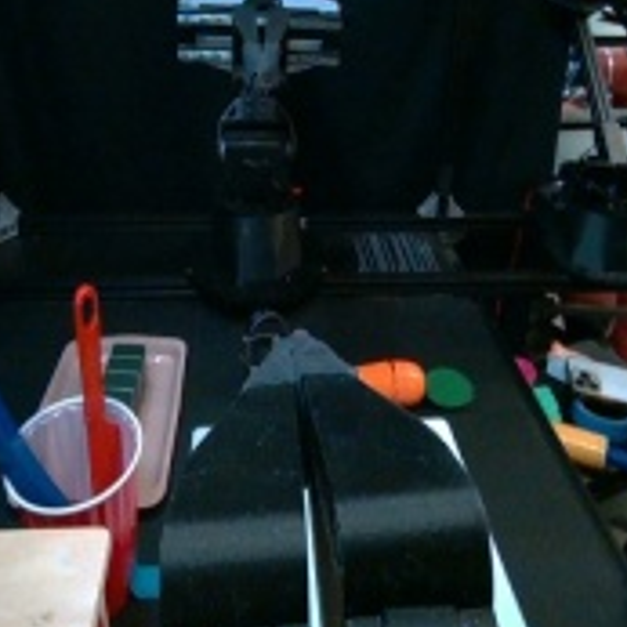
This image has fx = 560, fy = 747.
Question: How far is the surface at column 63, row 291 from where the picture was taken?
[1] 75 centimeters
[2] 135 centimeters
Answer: [1]

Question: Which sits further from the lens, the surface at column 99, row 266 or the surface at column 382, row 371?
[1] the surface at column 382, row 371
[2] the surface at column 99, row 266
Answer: [2]

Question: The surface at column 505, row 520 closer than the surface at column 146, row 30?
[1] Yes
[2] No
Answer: [1]

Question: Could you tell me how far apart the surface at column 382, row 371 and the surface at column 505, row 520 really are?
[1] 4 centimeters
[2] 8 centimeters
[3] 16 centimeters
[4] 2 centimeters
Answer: [3]

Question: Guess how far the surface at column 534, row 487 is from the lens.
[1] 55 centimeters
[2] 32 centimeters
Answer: [1]

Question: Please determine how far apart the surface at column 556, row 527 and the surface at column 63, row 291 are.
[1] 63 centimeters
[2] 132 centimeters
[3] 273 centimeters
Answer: [1]

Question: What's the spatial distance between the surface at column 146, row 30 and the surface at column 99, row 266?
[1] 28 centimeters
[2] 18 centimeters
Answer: [1]

